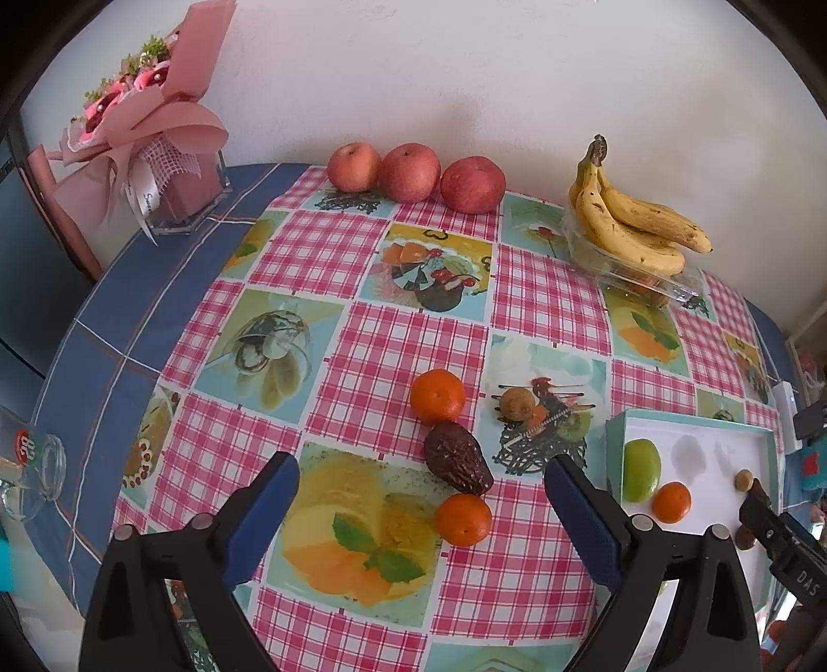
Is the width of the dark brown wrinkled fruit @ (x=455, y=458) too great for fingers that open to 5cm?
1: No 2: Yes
1: No

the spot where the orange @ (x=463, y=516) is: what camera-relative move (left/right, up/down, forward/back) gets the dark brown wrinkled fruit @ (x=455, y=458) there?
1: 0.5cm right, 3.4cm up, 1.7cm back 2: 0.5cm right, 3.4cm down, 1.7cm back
2: 0.5cm right, 3.4cm down, 1.7cm back

